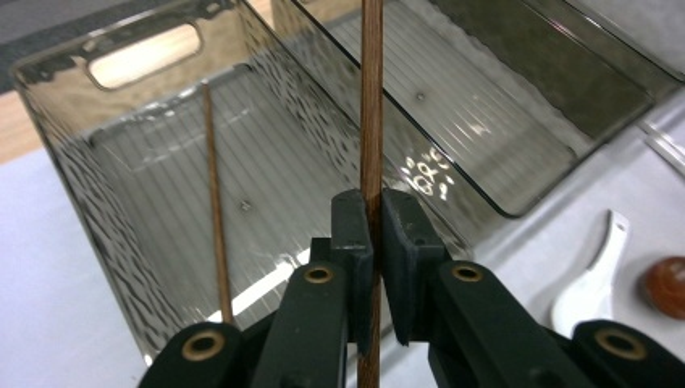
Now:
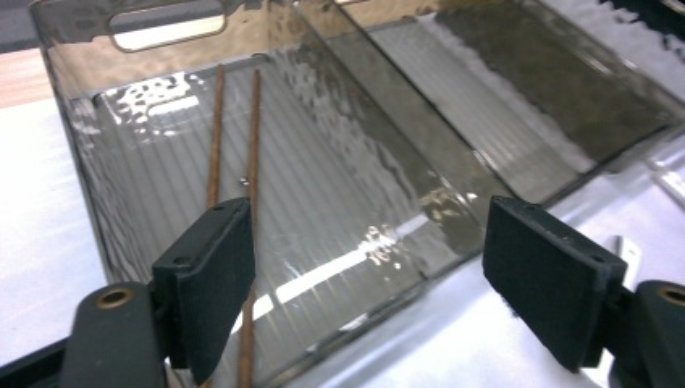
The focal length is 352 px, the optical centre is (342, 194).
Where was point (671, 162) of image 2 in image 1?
[665, 123]
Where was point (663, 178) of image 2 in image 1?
[656, 142]
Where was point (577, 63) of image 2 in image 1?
[562, 41]
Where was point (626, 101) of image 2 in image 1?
[612, 79]
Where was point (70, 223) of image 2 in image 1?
[93, 268]
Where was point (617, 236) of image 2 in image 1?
[608, 210]
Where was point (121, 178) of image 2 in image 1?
[130, 217]
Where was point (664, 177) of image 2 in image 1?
[658, 140]
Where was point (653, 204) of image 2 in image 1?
[646, 171]
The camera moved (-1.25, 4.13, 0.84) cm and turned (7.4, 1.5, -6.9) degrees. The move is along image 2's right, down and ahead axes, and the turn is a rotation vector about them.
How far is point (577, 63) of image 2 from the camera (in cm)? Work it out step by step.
In image 1: (562, 41)
Lens distortion: small
With the camera's turn undone = (562, 41) rotated by (-7.4, -1.5, 6.9) degrees = (554, 119)
Disparity in y = 119 - 63 = 56 px
Pixels from centre = 119 - 194 = -75 px
Depth = (focal length × move down - pixels from centre × move ahead) / disparity = (352 × 4.13 - (-75) × 0.84) / 56 = (1453.76 - (-63)) / 56 = 1516.76 / 56 = 27.1 cm
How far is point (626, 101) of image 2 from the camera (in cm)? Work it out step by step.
In image 1: (612, 79)
Lens distortion: small
With the camera's turn undone = (612, 79) rotated by (-7.4, -1.5, 6.9) degrees = (599, 160)
Disparity in y = 160 - 101 = 59 px
Pixels from centre = 160 - 194 = -34 px
Depth = (focal length × move down - pixels from centre × move ahead) / disparity = (352 × 4.13 - (-34) × 0.84) / 59 = (1453.76 - (-28.56)) / 59 = 1482.32 / 59 = 25.1 cm
